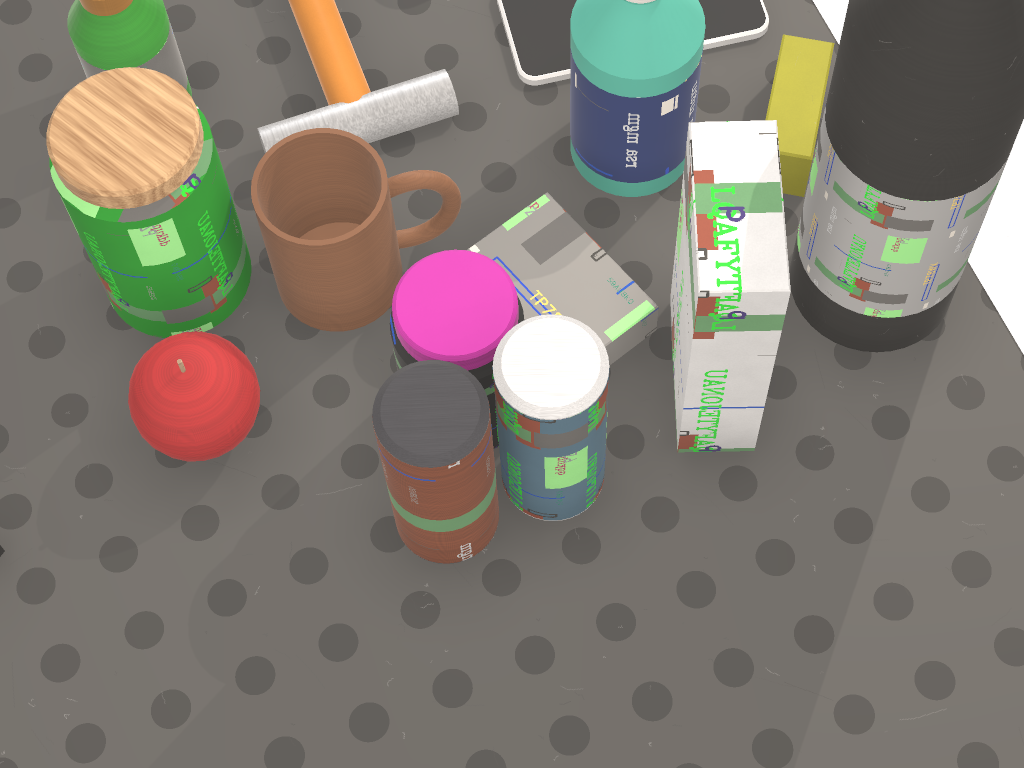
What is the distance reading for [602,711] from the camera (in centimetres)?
90.8

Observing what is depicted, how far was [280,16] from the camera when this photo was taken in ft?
3.58

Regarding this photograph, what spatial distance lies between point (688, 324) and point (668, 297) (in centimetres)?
13.6

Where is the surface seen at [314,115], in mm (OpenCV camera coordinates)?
(-109, -149, 1031)

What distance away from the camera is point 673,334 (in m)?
0.98

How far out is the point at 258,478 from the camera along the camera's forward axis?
96.6cm

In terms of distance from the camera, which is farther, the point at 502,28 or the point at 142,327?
the point at 502,28

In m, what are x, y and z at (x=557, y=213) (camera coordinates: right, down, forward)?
(0.024, -0.091, 0.997)

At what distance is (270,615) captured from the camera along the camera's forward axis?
0.93 meters

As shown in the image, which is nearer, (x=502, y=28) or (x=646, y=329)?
(x=646, y=329)

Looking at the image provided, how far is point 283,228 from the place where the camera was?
998 mm

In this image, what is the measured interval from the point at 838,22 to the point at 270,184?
40.28 inches

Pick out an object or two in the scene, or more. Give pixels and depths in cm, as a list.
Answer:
- box [727, 283]: 80.8 cm

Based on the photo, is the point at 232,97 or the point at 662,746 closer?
the point at 662,746

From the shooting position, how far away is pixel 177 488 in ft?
3.17

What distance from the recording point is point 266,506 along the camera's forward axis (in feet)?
3.15

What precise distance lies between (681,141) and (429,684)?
320mm

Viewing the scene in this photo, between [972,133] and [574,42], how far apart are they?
22.8cm
